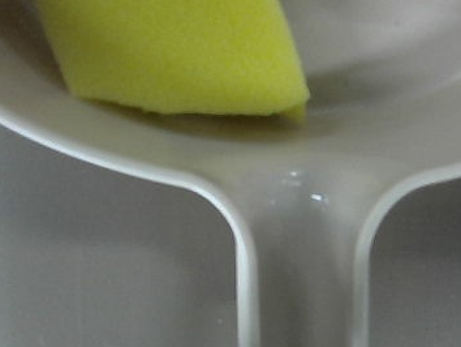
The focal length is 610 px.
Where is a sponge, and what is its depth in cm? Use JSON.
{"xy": [182, 22], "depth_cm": 18.3}
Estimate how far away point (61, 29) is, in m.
0.182
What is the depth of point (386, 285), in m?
0.232
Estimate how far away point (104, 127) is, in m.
0.166
